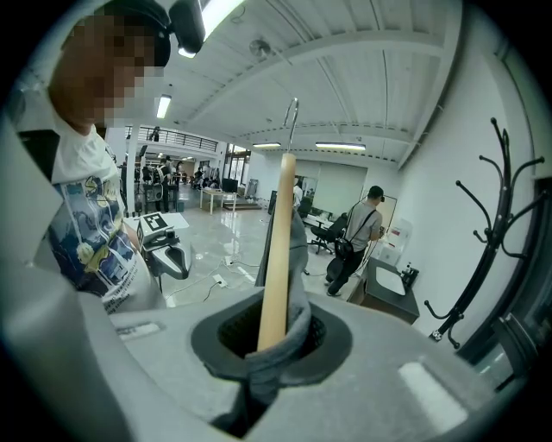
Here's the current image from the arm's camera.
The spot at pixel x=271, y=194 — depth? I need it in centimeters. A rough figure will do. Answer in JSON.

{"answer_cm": 555}

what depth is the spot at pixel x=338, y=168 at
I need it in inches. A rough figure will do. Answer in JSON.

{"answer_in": 165}

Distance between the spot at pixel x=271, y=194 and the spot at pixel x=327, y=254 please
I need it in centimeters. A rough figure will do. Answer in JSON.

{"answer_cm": 355}

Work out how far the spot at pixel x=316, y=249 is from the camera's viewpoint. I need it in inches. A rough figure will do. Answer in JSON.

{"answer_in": 123}

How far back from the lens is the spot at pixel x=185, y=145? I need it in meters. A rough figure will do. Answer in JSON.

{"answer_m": 4.60}

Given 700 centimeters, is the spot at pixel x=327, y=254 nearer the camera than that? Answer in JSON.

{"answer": true}

